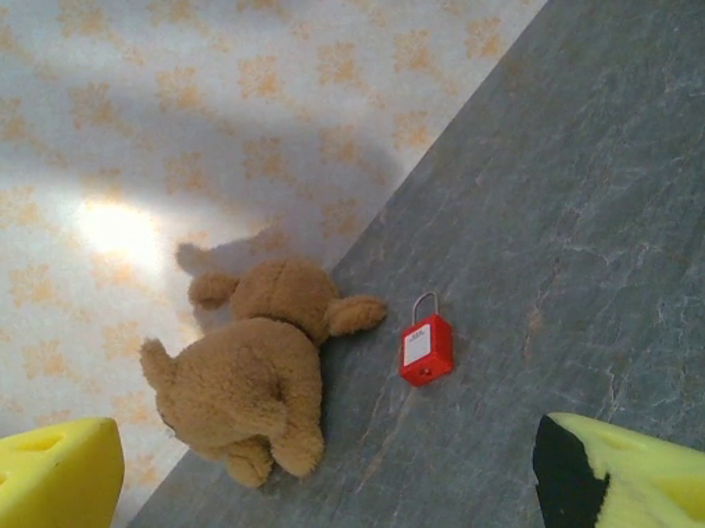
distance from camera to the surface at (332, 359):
57cm
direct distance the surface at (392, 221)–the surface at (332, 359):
19cm
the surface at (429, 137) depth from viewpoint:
70cm
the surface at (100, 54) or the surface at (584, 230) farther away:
The surface at (100, 54)
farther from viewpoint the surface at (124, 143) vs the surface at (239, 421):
The surface at (124, 143)
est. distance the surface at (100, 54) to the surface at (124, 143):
10cm
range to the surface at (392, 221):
66cm
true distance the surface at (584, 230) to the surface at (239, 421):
31cm
